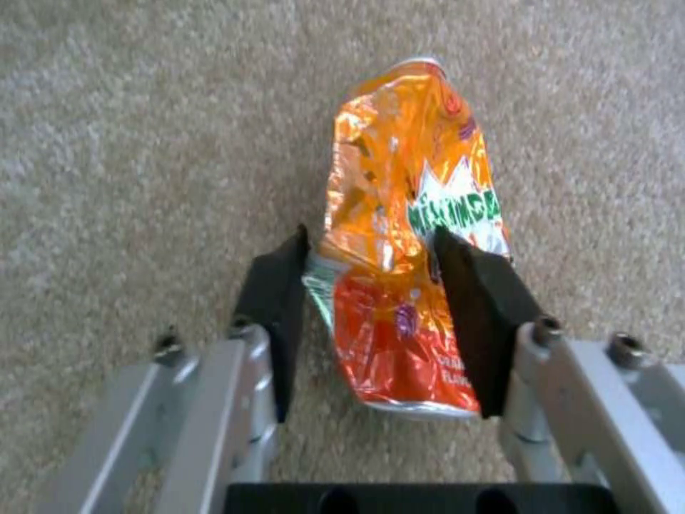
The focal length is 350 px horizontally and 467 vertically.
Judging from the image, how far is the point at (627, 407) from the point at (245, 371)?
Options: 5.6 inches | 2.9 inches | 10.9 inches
2.9 inches
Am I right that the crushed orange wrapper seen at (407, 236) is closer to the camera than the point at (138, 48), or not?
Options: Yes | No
Yes
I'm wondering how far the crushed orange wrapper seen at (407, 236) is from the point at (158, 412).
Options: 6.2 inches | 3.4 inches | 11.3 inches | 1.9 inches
3.4 inches
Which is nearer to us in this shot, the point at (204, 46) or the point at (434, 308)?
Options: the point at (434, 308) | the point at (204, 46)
the point at (434, 308)
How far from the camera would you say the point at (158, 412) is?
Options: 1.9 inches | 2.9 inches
2.9 inches
